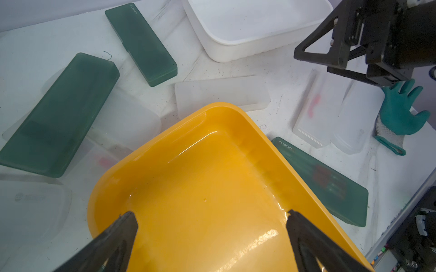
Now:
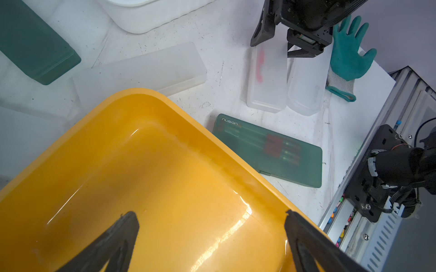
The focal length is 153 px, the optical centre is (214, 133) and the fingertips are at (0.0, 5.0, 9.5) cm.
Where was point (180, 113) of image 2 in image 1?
[255, 128]
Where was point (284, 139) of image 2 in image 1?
[331, 172]
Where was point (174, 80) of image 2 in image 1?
[243, 102]
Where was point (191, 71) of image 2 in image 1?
[257, 98]
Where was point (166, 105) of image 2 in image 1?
[245, 119]
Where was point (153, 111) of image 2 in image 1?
[227, 122]
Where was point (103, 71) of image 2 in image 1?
[195, 85]
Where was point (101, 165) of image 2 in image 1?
[178, 155]
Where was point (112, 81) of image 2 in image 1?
[200, 94]
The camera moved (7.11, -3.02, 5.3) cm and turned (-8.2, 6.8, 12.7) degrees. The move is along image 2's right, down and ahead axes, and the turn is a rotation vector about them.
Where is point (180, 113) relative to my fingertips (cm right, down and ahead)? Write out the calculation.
Match in image 1: (255, 128)
Lens distortion: small
With the camera's turn undone = (255, 128) rotated by (8.2, -6.8, -12.7) degrees = (232, 99)
Shift in x = 232 − 180 = 52 px
Pixels from centre = 232 − 214 = 18 px
Depth = (focal length × move right − pixels from centre × move ahead) ÷ shift = (153 × 7.11 − 18 × 5.3) ÷ 52 = (1087.83 − 95.4) ÷ 52 = 992.43 ÷ 52 = 19.1 cm
Right of the camera = (x − centre x) × depth ÷ focal length = (180 − 214) × 19.1 ÷ 153 = -4.2 cm
Down from the camera = (y − centre y) × depth ÷ focal length = (113 − 133) × 19.1 ÷ 153 = -2.5 cm
Offset = (right, down, depth) − fingertips = (-4.2, -2.5, 19.1) − (0.0, 5.0, 9.5) = (-4.2, -7.5, 9.6) cm
Between the fingers? no
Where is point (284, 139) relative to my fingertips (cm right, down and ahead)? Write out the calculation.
Match in image 1: (331, 172)
Lens distortion: small
With the camera's turn undone = (331, 172) rotated by (8.2, -6.8, -12.7) degrees = (306, 125)
Shift in x = 306 − 284 = 22 px
Pixels from centre = 306 − 214 = 92 px
Depth = (focal length × move right − pixels from centre × move ahead) ÷ shift = (153 × 7.11 − 92 × 5.3) ÷ 22 = (1087.83 − 487.6) ÷ 22 = 600.23 ÷ 22 = 27.3 cm
Right of the camera ≈ 12.4 cm
Down from the camera ≈ 0.9 cm
Offset = (right, down, depth) − fingertips = (12.4, 0.9, 27.3) − (0.0, 5.0, 9.5) = (12.4, -4.1, 17.8) cm
Between the fingers? no
